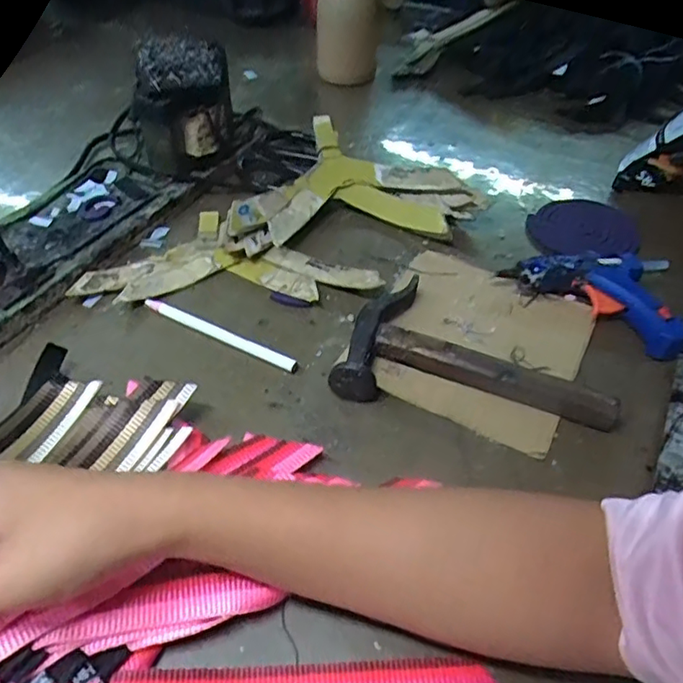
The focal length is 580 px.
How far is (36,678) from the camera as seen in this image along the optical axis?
0.27 m

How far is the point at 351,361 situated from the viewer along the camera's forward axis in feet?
1.27

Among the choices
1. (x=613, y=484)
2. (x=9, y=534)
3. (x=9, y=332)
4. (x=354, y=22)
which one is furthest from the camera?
(x=354, y=22)

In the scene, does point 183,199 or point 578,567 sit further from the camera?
point 183,199

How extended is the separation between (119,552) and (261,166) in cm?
44.4

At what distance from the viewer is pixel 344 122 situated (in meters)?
0.79

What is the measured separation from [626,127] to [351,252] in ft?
1.34

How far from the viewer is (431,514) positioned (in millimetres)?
262

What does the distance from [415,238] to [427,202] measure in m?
0.04

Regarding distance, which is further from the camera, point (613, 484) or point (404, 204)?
point (404, 204)

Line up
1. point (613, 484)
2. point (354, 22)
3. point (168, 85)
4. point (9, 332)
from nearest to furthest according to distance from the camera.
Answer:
point (613, 484)
point (9, 332)
point (168, 85)
point (354, 22)

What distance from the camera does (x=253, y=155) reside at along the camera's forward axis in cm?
59.6

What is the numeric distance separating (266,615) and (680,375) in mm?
406

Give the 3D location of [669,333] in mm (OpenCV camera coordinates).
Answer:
(237, -5, 417)

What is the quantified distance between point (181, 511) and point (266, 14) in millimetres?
861

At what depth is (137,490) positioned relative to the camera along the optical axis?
0.25 meters

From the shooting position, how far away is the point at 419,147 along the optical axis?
72.6 cm

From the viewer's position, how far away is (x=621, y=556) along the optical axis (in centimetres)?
24.2

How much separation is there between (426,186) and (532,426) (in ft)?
0.87

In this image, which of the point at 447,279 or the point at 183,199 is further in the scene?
the point at 183,199

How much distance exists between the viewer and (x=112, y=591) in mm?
284

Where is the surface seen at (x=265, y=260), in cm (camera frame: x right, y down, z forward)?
(-6.6, -7.0, 50.2)

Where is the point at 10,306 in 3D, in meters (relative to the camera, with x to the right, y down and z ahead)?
(-0.249, -0.026, 0.434)
